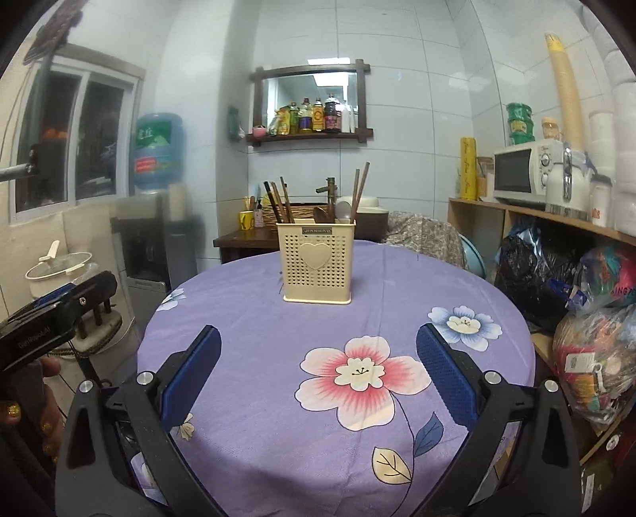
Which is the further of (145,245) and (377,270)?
(145,245)

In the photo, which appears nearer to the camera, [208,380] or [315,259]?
[208,380]

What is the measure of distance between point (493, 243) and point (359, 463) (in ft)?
4.446

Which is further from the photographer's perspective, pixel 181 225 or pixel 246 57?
pixel 246 57

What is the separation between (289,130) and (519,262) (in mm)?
1331

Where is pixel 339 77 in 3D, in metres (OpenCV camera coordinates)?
(0.130, -1.138, 1.250)

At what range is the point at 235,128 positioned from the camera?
115.5 cm

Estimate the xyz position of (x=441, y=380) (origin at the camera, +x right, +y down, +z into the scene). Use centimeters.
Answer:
(4.9, 4.9, 7.9)

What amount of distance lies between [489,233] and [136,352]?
214.5 cm

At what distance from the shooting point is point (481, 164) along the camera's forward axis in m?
1.072

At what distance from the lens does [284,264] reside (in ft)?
1.501

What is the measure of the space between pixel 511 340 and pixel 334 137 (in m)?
1.348

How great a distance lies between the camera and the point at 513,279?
24.73 inches

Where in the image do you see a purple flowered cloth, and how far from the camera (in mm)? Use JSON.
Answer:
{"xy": [338, 358], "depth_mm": 308}

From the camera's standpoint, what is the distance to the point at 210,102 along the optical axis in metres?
0.998

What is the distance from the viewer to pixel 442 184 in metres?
1.346

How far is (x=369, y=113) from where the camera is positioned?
1295 mm

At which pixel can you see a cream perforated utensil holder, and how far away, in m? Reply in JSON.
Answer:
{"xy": [317, 263], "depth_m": 0.446}

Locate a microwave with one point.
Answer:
(525, 171)

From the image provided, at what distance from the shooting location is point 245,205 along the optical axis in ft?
4.836
